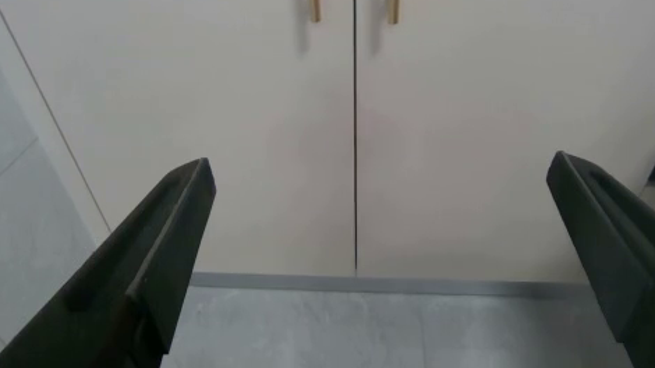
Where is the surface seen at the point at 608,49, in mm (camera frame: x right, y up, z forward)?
(320, 154, 495)

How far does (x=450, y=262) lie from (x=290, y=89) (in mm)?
408

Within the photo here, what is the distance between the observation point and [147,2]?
51.5 cm

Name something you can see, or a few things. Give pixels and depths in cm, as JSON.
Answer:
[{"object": "cabinet doors", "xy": [354, 116], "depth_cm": 58.8}]

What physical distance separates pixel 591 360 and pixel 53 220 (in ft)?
3.023

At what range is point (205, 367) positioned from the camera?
2.637 feet

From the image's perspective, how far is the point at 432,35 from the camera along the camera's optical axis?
1.663 ft

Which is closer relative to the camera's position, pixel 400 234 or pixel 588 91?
pixel 588 91

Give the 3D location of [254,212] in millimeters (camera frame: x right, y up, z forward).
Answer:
(-116, -46, 720)

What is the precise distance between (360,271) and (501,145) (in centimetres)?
34.0

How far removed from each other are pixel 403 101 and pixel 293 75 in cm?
14.1

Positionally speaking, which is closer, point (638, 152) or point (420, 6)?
point (420, 6)

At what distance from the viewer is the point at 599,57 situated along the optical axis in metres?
0.502

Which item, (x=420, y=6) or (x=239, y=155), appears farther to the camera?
(x=239, y=155)

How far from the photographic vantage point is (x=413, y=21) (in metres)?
0.499

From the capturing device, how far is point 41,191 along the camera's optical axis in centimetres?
66.7

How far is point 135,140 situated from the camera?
64.5cm

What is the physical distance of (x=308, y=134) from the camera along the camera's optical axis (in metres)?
0.614
